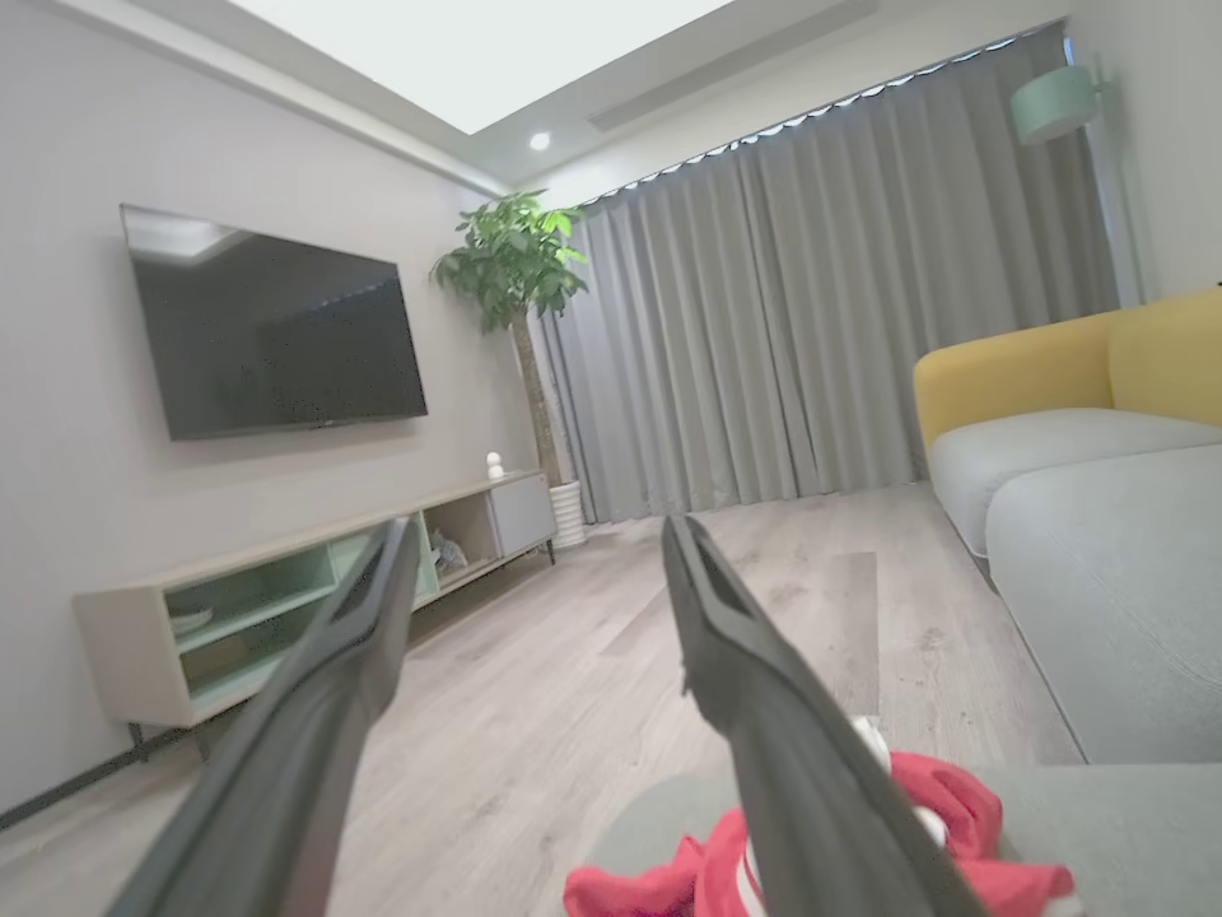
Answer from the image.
The potted plant at 509,255 or the garment at 964,817, which one's closer?
[a] the garment
[b] the potted plant

a

How far does the garment at 964,817 sit from the wall TV at 281,331?
[a] 7.7 feet
[b] 3.7 feet
[c] 16.0 feet
[d] 33.2 feet

a

I'd like the distance from the camera to the wall TV at 281,331.
[a] 7.3 feet
[b] 1.8 feet
[c] 3.6 feet
[d] 0.9 feet

a

Give me the width of the wall TV at 281,331, please.
[a] 2.4 feet
[b] 4.1 feet
[c] 1.3 feet

a

